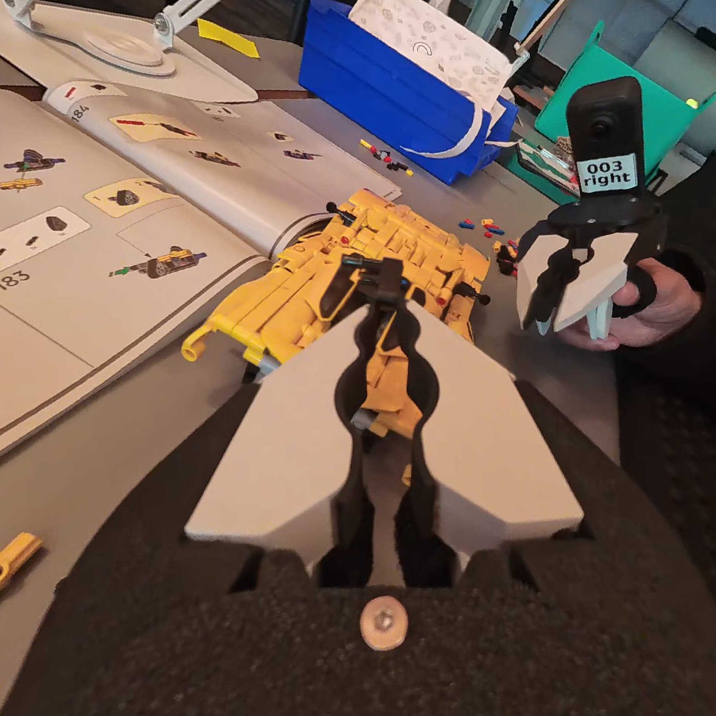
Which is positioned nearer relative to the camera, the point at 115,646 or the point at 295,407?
the point at 115,646

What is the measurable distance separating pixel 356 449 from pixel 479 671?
0.040 metres

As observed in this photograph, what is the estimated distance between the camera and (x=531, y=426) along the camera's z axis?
81 millimetres

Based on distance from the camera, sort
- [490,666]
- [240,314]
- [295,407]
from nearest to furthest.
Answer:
[490,666] < [295,407] < [240,314]

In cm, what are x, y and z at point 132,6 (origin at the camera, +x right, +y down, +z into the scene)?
(-128.4, -203.9, 237.1)

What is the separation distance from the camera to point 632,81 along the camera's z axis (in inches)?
9.20

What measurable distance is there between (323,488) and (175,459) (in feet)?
0.097

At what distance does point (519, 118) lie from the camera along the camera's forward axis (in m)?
1.242

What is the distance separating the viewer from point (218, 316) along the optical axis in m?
0.179

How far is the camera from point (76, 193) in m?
0.234

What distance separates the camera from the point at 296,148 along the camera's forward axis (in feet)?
1.386

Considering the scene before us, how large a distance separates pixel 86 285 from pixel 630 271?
30.1 centimetres

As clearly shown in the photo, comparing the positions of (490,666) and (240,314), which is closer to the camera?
(490,666)

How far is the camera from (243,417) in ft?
0.289

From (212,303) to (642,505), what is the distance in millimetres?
215

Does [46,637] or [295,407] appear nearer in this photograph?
[46,637]

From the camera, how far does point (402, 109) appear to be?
512mm

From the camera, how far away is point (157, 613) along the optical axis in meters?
0.058

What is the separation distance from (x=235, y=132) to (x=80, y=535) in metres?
0.353

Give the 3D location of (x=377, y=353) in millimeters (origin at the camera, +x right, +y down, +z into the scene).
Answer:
(10, -3, 190)

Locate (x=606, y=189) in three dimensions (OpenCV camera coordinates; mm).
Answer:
(196, -134, 294)

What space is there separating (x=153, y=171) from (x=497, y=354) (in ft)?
0.929

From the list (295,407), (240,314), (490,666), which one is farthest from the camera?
(240,314)
